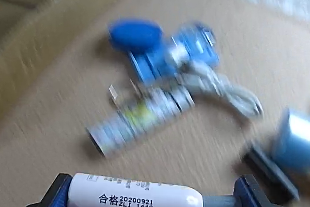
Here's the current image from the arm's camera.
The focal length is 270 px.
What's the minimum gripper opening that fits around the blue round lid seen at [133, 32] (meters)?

0.048 meters

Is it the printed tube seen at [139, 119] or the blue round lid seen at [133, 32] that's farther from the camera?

the blue round lid

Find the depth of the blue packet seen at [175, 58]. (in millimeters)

224 millimeters

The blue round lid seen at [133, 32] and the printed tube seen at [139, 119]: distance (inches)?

3.5 inches

